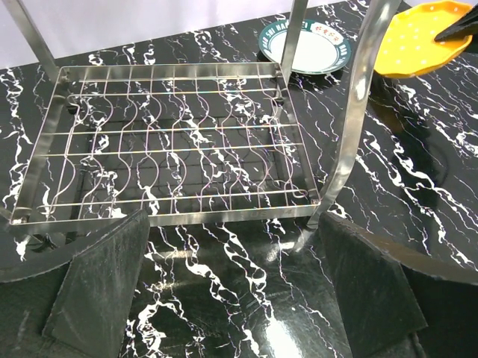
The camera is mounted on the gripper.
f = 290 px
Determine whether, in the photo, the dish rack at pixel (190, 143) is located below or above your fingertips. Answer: Above
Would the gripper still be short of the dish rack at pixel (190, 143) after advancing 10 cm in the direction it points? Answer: Yep
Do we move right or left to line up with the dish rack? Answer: Left
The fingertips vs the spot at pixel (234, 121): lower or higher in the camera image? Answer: Lower
